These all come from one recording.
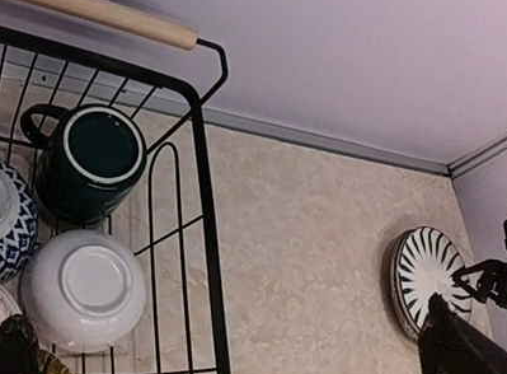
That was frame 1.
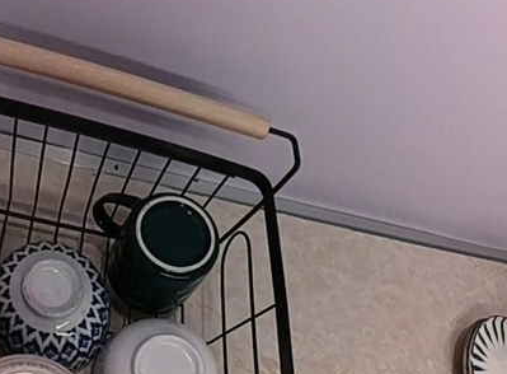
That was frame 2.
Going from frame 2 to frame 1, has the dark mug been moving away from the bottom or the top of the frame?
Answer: The bottom
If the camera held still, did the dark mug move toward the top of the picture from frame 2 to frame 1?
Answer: Yes
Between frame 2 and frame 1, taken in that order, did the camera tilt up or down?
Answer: Down
